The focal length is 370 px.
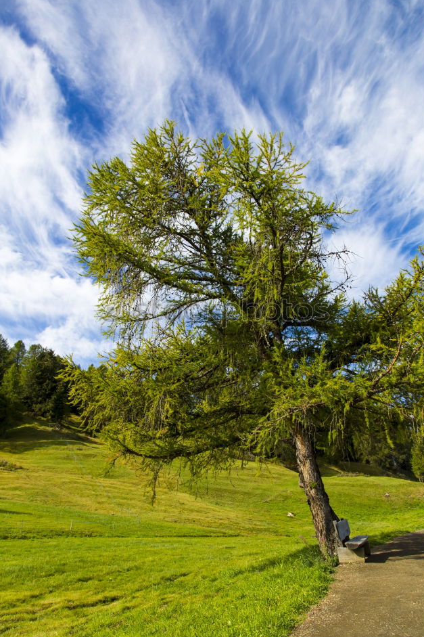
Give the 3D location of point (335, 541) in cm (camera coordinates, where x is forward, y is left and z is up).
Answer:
(862, -286, -516)

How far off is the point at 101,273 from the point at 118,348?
6.44ft

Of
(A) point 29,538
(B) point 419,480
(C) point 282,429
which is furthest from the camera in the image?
(B) point 419,480

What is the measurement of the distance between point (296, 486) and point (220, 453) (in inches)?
1518

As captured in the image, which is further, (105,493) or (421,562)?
(105,493)

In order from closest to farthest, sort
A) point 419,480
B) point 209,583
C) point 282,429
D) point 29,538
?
point 282,429
point 209,583
point 29,538
point 419,480

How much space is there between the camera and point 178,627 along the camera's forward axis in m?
6.18

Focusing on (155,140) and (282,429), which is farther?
(155,140)

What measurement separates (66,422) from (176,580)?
69645mm

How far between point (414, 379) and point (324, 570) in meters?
4.56

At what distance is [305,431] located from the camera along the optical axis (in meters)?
8.96

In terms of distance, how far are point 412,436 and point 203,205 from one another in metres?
7.69

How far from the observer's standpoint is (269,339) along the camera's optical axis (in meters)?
10.1

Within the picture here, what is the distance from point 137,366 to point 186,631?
5.07 m

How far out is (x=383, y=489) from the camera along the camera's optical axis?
136 feet

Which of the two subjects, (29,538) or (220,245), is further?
(29,538)

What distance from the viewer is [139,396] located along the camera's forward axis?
29.5 feet

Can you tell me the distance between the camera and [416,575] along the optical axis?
709 cm

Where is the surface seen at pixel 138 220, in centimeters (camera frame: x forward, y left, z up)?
(964, 191, 258)

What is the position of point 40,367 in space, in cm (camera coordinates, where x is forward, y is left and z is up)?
(7615, 3527, -1007)

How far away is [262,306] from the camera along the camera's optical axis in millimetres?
8715

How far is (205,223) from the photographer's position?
31.7 ft

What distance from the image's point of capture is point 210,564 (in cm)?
1273
